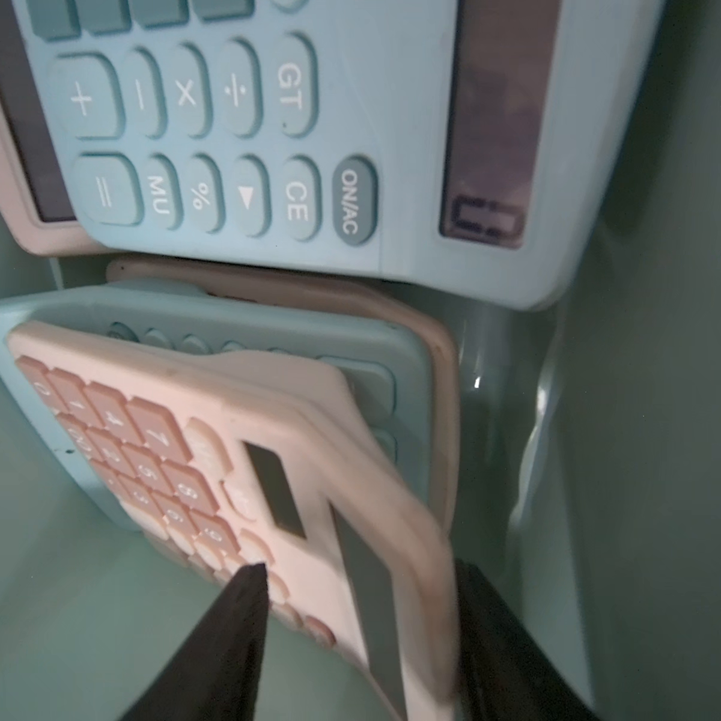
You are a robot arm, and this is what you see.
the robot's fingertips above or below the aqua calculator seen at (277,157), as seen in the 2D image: below
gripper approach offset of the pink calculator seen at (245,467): 6 millimetres
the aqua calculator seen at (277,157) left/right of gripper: left
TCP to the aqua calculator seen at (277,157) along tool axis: 39 millimetres
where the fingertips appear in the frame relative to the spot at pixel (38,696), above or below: above
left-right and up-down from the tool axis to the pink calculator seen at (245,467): 26 millimetres left / 28 millimetres up
